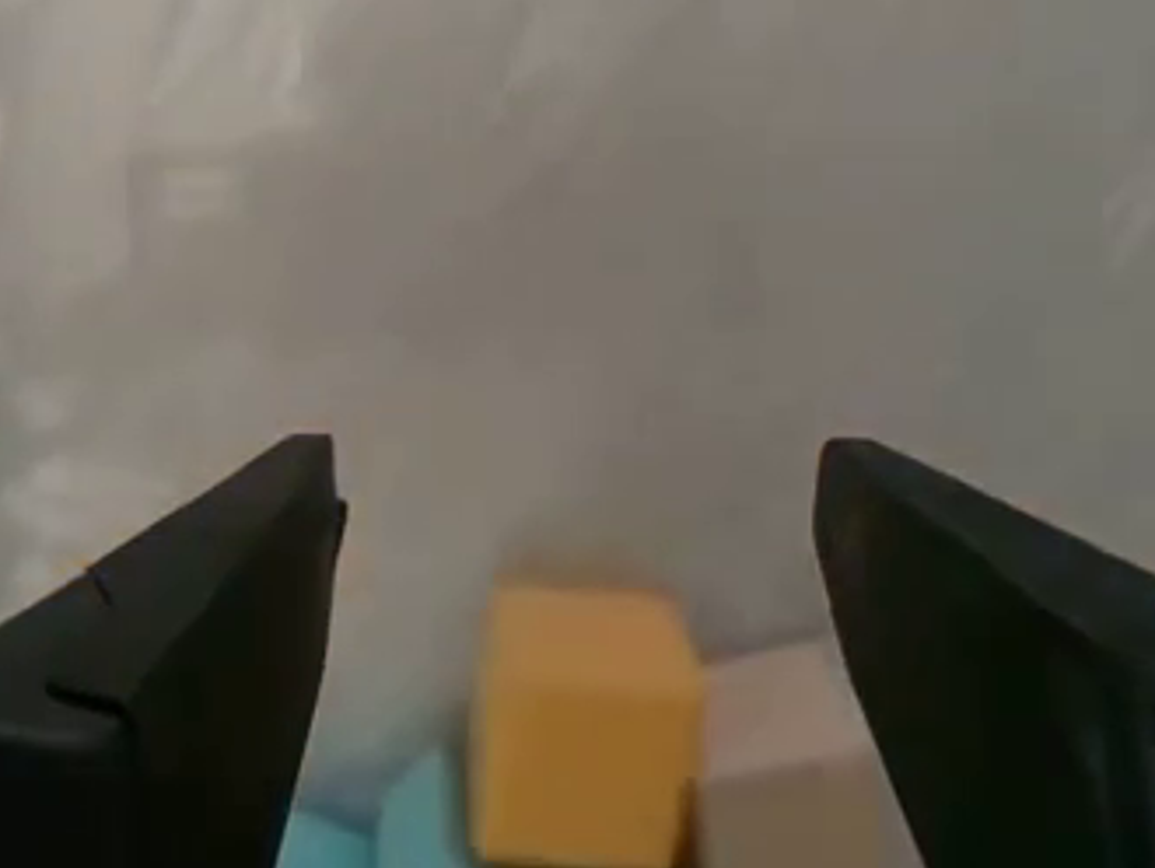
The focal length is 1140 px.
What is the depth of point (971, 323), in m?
0.188
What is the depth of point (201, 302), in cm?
18.0
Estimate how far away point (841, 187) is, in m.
0.182
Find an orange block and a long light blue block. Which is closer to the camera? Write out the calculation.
Orange block: pixel (589, 673), depth ≈ 15.9 cm
Long light blue block: pixel (327, 866), depth ≈ 18.8 cm
Comparison: 15.9 < 18.8
Answer: orange block
